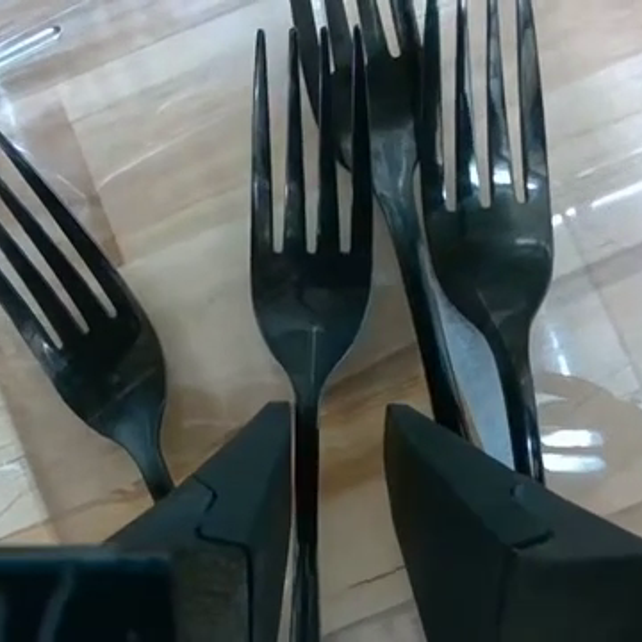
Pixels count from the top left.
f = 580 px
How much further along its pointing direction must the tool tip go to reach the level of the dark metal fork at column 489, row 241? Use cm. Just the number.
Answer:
1.5
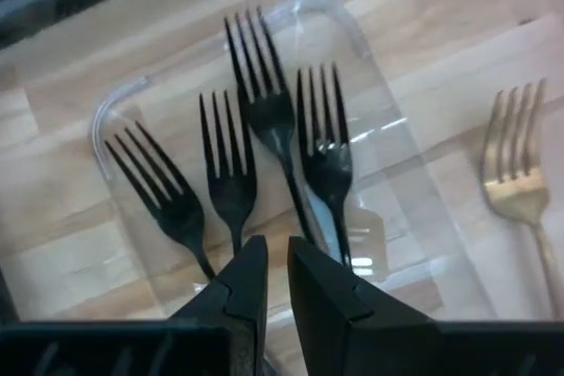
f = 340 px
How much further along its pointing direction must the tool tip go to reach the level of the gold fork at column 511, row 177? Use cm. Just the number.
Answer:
5.2
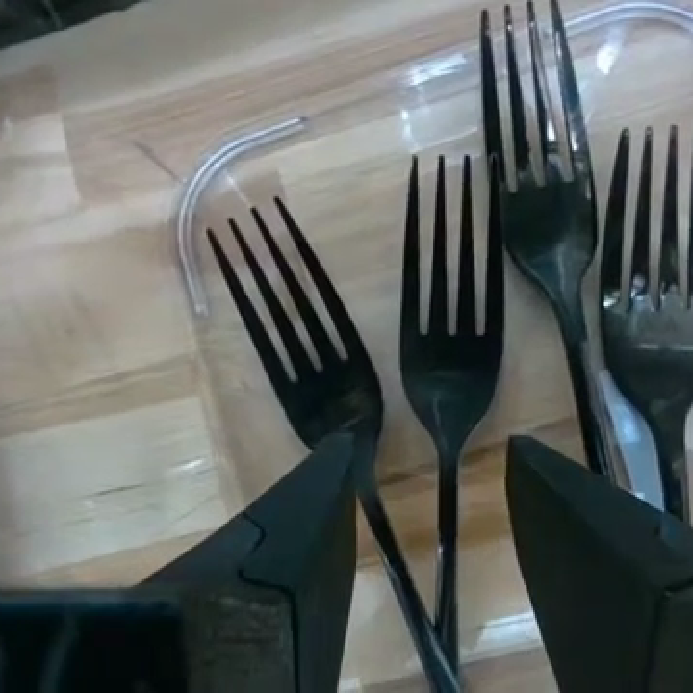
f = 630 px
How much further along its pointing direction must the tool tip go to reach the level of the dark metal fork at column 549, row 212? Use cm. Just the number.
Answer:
4.9
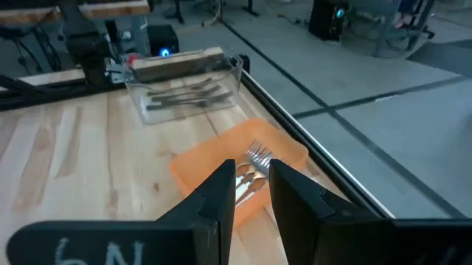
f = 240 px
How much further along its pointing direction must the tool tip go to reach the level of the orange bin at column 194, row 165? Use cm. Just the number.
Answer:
26.0
